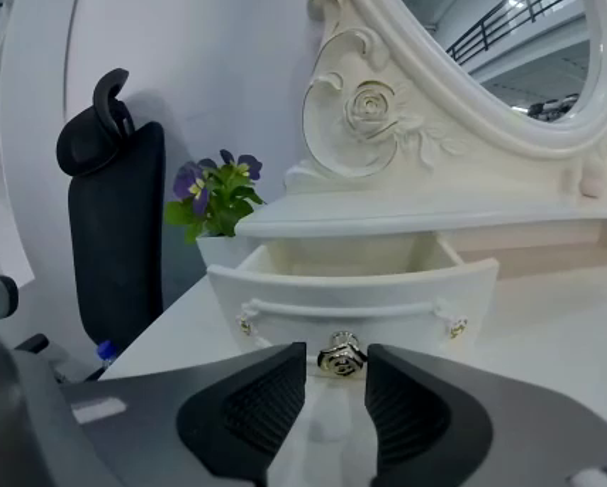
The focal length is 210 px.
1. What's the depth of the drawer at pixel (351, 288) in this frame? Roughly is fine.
10 cm
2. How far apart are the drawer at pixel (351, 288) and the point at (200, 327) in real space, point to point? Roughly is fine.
17 cm
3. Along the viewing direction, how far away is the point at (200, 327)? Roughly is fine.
20 cm
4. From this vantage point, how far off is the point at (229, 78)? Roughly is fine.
32 cm
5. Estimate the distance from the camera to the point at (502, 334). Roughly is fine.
12 cm
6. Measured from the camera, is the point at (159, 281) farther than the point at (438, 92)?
yep
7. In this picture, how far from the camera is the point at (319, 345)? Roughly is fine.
11 cm
